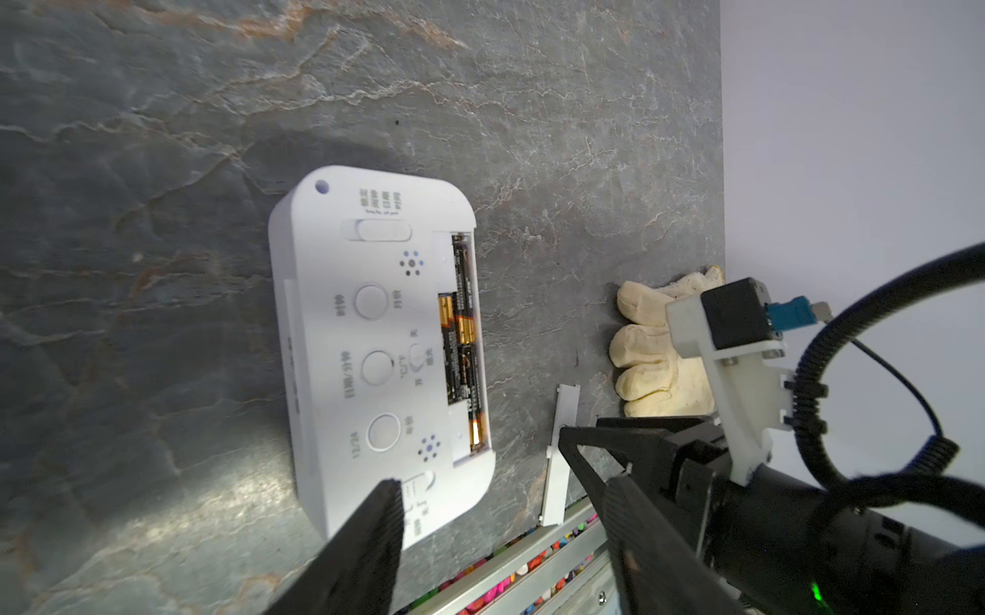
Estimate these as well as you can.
how far to the white alarm near 371,233 from gripper tips in each direction
(Unit: cm) Answer in JSON. Use signs: + is right and up and forward. -> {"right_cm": -4.5, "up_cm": 5.3, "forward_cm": 6.0}
how far left or right do the fingers have to go to be in line with the cream work glove near 662,387
(Unit: cm) Answer in JSON. Positive means right. -> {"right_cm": 17.0}
Tell me whether the jaws would still fall short of the cream work glove near 662,387 once pushed 10 cm along their axis. Answer in JSON. -> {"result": true}
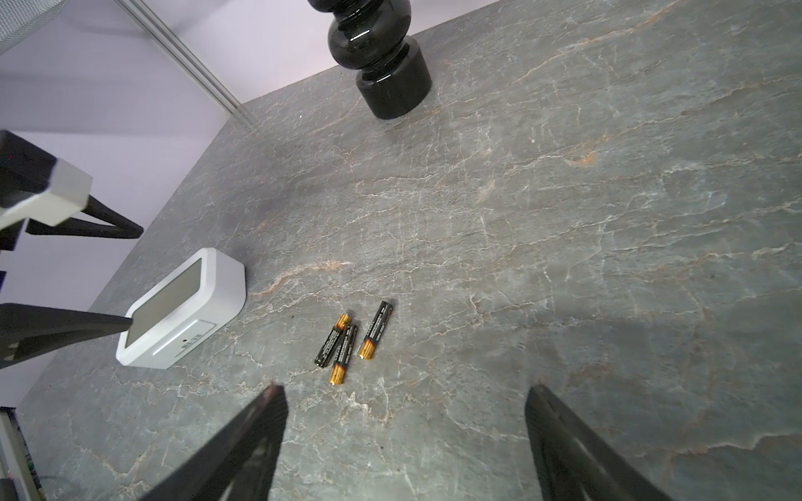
how far left or right do the fingers have to go to be in line with the black-and-gold battery near 343,352
(Unit: cm) Answer in JSON. Use signs: + is right. -> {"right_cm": -4.9}
Tell me whether the jaws would still fall short of the black-and-gold battery near 343,352 once pushed 20 cm along their axis. Answer in JSON. -> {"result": false}
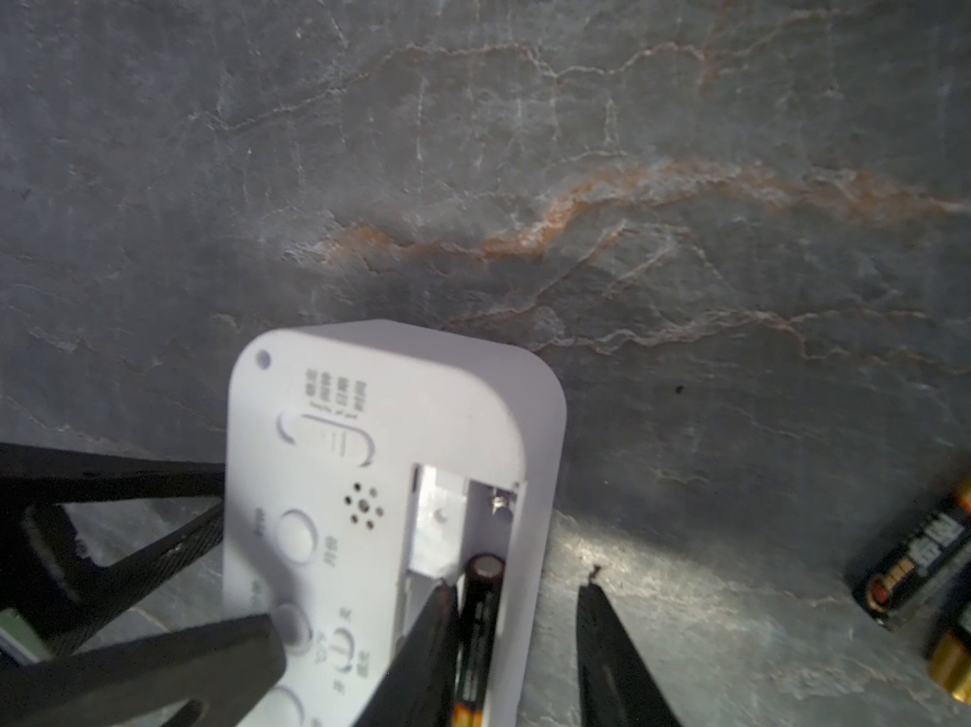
how far left or right do the fingers have to go to be in line with the black-and-gold battery near 482,575
(Unit: cm) Answer in JSON. Use signs: + is right. -> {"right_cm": -0.7}
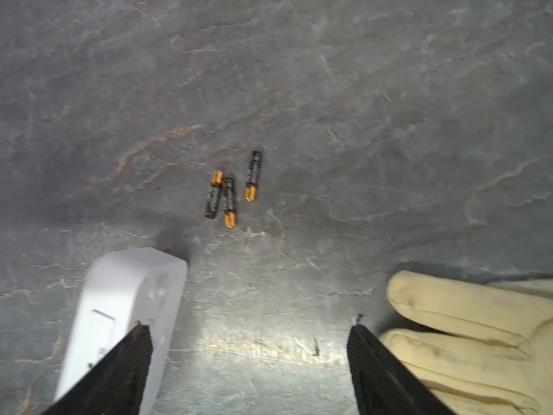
how far left or right do the fingers have to go to be in line with the black-and-gold battery near 229,183
(Unit: cm) Answer in JSON. Use signs: + is right. -> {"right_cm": -1.9}
